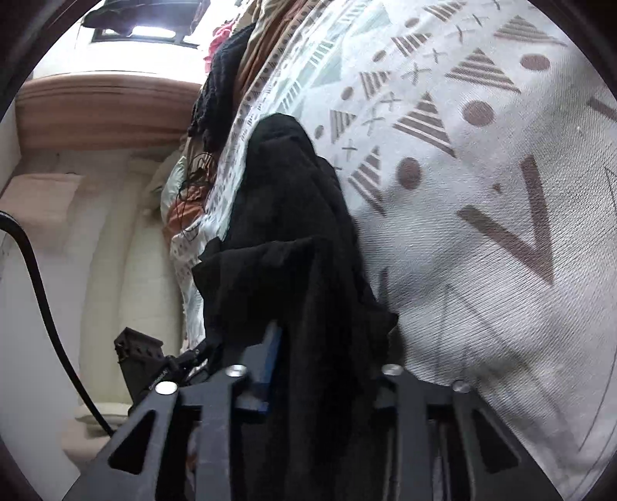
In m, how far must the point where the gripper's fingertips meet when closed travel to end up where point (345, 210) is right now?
0.072

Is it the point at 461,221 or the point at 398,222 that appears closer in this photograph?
the point at 461,221

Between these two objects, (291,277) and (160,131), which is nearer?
(291,277)

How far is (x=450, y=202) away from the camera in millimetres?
82

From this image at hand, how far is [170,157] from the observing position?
124.9 centimetres

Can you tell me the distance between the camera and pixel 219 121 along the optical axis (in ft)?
2.038

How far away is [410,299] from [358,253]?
4.0 centimetres

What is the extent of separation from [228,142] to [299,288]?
63.3cm

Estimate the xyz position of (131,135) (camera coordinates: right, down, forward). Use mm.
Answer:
(-1244, -908, 1118)

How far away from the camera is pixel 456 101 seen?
7.3 centimetres

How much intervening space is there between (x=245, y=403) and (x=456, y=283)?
86 millimetres

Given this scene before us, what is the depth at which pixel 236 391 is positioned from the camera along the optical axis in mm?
71

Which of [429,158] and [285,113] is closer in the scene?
[429,158]

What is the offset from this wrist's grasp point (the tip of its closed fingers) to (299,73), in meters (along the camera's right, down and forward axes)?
(-0.017, -0.304, 0.123)

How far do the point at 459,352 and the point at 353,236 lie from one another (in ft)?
0.266

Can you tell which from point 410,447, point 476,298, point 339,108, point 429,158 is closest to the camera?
point 410,447

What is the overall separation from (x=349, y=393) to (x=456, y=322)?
0.053 metres

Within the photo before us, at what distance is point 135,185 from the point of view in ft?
4.258

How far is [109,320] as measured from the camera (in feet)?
2.982

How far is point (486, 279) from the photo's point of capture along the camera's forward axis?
2.63 inches

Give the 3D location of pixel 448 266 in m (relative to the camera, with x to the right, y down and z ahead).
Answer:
(0.053, 0.000, 0.082)

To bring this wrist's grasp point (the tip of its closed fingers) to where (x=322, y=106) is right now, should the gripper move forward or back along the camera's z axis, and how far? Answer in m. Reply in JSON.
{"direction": "forward", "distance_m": 0.050}

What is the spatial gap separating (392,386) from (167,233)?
47.74 inches

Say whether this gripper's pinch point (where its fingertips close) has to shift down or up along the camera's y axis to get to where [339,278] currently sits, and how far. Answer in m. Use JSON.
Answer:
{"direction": "up", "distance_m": 0.030}

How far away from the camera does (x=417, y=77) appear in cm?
9.1

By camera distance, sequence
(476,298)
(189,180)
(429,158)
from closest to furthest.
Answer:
(476,298)
(429,158)
(189,180)

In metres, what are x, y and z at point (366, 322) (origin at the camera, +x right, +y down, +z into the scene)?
(0.024, 0.025, 0.101)
